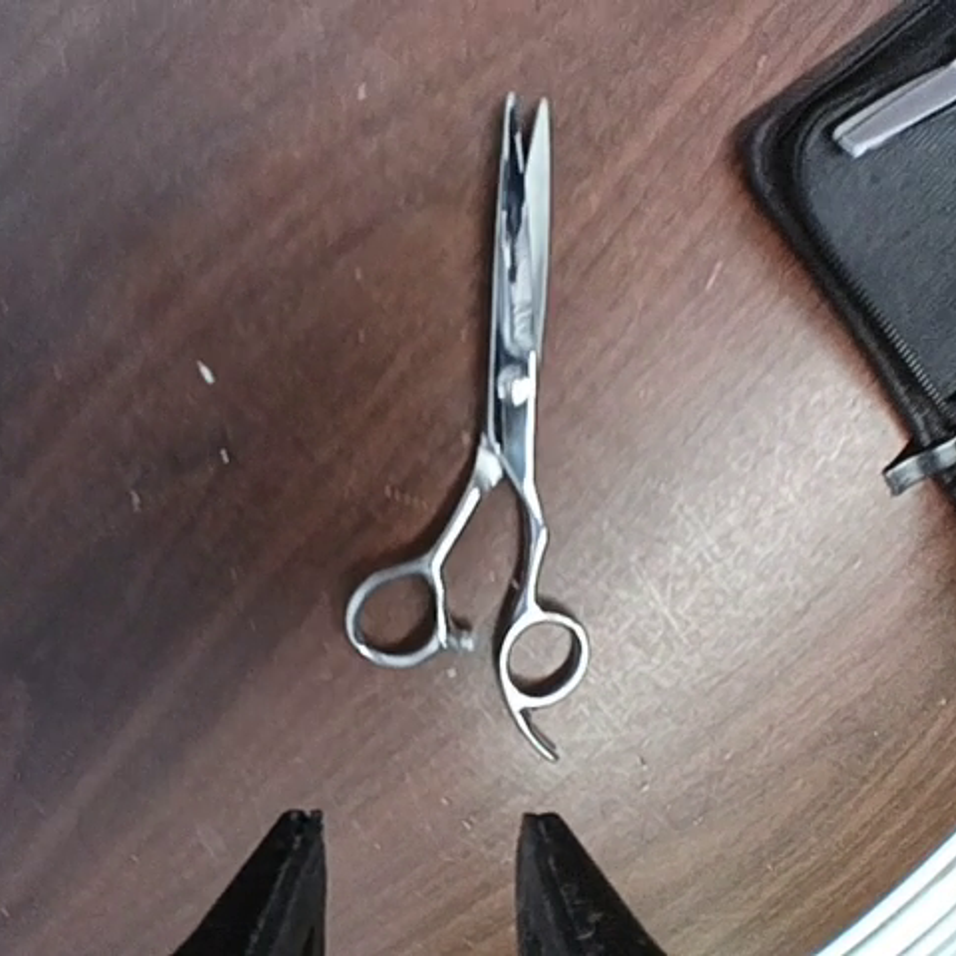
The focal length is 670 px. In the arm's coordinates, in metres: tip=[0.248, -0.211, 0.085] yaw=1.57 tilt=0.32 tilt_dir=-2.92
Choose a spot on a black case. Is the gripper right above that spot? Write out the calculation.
Black case: pixel (911, 234)
Going straight down, the gripper lands at: (441, 667)
Gap right in the image ≈ 0.129 m
Gap up in the image ≈ 0.118 m
Image right, in the arm's axes = (cos(yaw), sin(yaw)) = (cos(1.57), sin(1.57)) = (0.001, 1.000)
Image up, in the arm's axes = (-sin(yaw), cos(yaw)) = (-1.000, 0.001)
Move = gap right * image right + gap up * image up = 0.129 * (0.001, 1.000) + 0.118 * (-1.000, 0.001) = (-0.118, 0.129) m
Goal = tip + move = (0.248, -0.211) + (-0.118, 0.129) = (0.130, -0.082) m
Length of the move = sqrt((-0.118)^2 + 0.129^2) = 0.175 m
Lined up (within 0.02 m)? 0.175 >= 0.02, so no
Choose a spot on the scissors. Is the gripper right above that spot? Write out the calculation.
Scissors: pixel (522, 228)
Going straight down, the gripper lands at: (441, 667)
Gap right in the image ≈ 0.020 m
Gap up in the image ≈ 0.110 m
Image right, in the arm's axes = (cos(yaw), sin(yaw)) = (cos(1.57), sin(1.57)) = (0.001, 1.000)
Image up, in the arm's axes = (-sin(yaw), cos(yaw)) = (-1.000, 0.001)
Move = gap right * image right + gap up * image up = 0.020 * (0.001, 1.000) + 0.110 * (-1.000, 0.001) = (-0.110, 0.020) m
Goal = tip + move = (0.248, -0.211) + (-0.110, 0.020) = (0.138, -0.191) m
Length of the move = sqrt((-0.110)^2 + 0.020^2) = 0.112 m
Lined up (within 0.02 m)? 0.112 >= 0.02, so no
